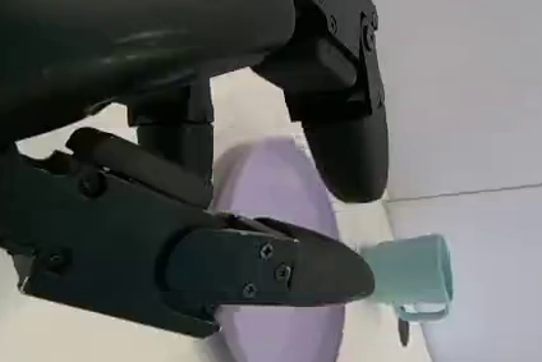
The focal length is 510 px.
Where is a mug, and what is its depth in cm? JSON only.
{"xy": [412, 271], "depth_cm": 55.4}
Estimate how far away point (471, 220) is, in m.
0.686
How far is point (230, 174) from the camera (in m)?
0.340
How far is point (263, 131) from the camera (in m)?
0.428
